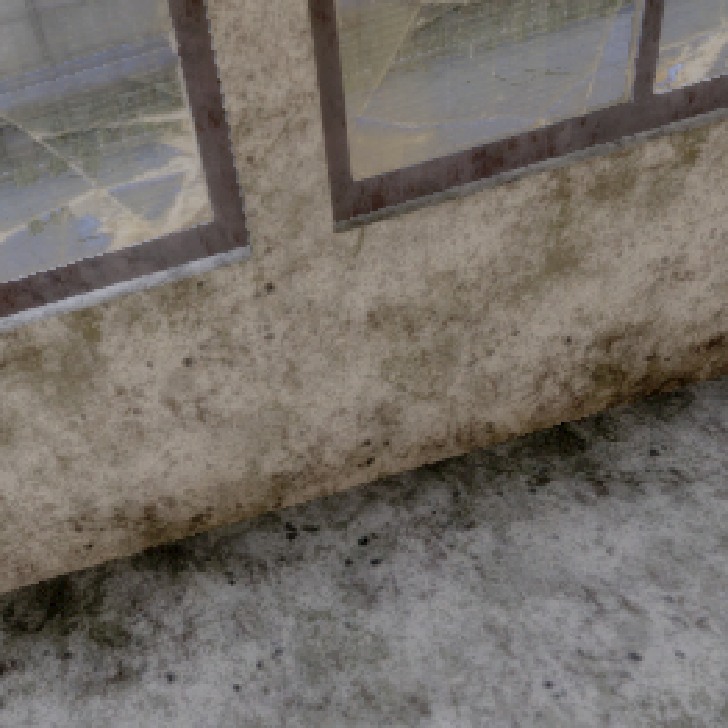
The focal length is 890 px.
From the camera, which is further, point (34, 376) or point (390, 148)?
point (390, 148)

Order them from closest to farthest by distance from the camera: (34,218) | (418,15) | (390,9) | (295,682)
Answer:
(295,682), (34,218), (390,9), (418,15)

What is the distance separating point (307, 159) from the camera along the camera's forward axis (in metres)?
2.08

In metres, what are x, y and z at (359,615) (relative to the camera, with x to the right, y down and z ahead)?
(-0.02, 0.65, 2.24)

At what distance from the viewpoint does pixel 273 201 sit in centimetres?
210

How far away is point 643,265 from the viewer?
258cm

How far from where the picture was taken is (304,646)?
85.5 inches

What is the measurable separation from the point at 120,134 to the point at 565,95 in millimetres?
8571

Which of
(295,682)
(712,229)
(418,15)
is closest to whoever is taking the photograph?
(295,682)

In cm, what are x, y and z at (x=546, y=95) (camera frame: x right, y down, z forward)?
(298, -448, 1743)

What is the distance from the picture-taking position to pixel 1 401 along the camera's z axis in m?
2.10

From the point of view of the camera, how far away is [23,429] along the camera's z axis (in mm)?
2156

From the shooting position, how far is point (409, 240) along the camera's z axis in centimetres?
229

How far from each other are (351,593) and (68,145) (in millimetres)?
18364

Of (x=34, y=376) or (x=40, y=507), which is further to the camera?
(x=40, y=507)

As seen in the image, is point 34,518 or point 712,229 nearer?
point 34,518

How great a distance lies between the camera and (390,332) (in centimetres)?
240

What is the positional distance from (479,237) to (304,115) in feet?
1.86

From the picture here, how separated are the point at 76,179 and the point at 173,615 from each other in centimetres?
1642

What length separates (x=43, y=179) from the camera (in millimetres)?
17569

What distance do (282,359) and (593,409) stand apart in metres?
1.02

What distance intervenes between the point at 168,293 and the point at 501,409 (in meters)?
1.07

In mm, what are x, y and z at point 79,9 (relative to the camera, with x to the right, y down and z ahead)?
(-6337, -7530, 20213)
